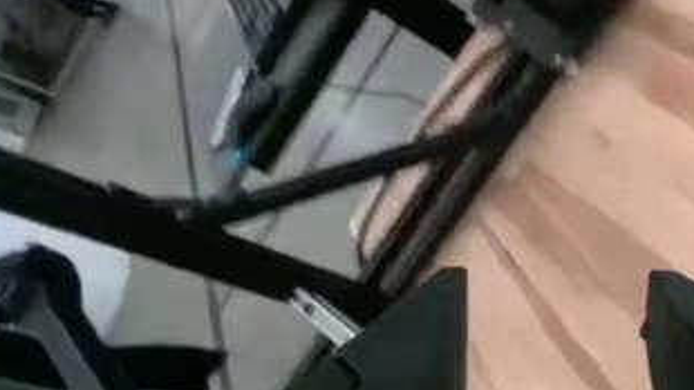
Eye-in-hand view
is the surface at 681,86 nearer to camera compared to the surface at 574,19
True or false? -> true
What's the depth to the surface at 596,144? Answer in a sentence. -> The camera is separated from the surface at 596,144 by 0.589 m.
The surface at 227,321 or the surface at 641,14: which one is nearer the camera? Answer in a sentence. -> Of the surface at 227,321 and the surface at 641,14, the camera is closer to the surface at 641,14.
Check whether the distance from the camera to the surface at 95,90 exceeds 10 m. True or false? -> false
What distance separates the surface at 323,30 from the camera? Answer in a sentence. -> From the viewpoint of this photo, the surface at 323,30 is 1.076 m away.
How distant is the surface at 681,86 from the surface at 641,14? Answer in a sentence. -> The surface at 641,14 and the surface at 681,86 sit about 0.101 m from each other.
